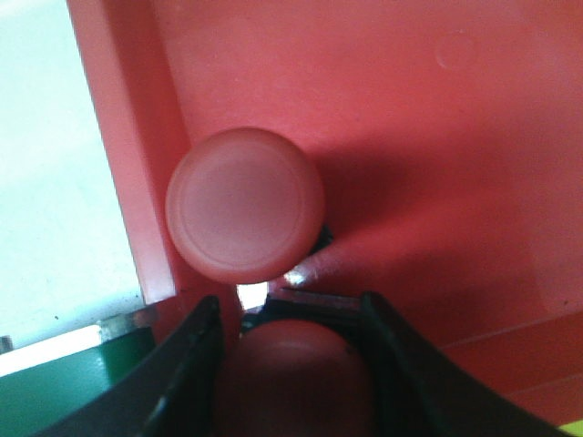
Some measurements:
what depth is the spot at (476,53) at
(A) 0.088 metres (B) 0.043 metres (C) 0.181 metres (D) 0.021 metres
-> (C) 0.181 metres
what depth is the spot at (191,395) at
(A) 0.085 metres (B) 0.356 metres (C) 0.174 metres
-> (A) 0.085 metres
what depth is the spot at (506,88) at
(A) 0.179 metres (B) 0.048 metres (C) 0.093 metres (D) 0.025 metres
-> (A) 0.179 metres
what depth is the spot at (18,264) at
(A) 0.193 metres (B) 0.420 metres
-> (A) 0.193 metres
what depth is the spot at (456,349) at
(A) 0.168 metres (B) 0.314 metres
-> (A) 0.168 metres
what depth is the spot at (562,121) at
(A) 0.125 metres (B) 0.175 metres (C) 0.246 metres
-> (B) 0.175 metres
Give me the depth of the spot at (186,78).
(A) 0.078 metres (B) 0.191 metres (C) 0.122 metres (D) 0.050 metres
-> (B) 0.191 metres
